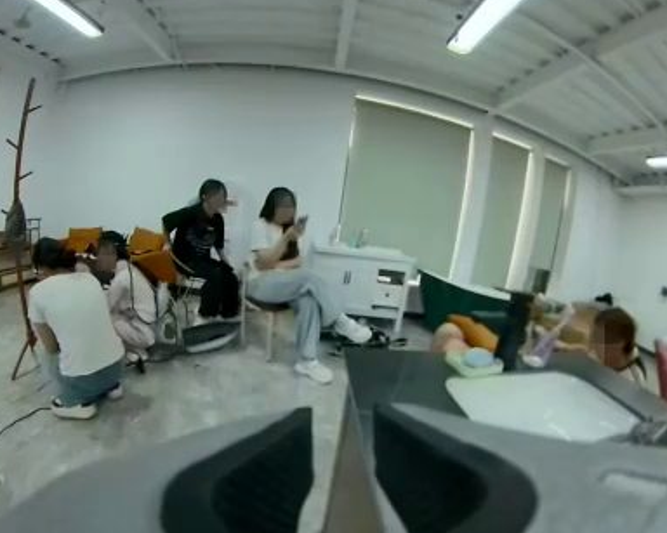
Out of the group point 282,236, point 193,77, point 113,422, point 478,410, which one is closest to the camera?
point 478,410

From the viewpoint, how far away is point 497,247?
10.350 feet

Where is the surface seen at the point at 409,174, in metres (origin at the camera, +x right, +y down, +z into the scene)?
(0.867, -1.069, 2.889)

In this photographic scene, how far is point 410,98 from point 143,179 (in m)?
3.197

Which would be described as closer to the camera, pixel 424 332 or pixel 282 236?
pixel 282 236

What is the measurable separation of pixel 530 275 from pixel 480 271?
124.3 centimetres

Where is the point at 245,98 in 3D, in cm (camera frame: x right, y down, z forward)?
(-95.5, -185.0, 253.0)

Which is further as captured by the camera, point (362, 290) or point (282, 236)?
point (362, 290)

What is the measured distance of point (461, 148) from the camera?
288.4 centimetres

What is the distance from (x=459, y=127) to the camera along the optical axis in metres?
2.834

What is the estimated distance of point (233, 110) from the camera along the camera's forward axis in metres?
2.542

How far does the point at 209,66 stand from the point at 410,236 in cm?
306.3

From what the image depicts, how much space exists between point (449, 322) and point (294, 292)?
1075 mm

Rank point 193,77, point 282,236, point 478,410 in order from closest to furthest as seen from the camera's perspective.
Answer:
point 478,410
point 282,236
point 193,77

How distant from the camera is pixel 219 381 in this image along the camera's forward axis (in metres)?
1.418

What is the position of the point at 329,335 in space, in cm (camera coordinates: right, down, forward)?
(-3.7, 59.8, 220.2)

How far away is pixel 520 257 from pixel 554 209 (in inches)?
41.69

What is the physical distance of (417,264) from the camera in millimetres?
3105

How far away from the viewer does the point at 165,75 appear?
2364mm

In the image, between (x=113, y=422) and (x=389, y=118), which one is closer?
(x=113, y=422)

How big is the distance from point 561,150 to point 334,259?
3717 millimetres

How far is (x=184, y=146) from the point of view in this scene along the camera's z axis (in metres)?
2.554

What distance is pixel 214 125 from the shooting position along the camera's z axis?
100.45 inches
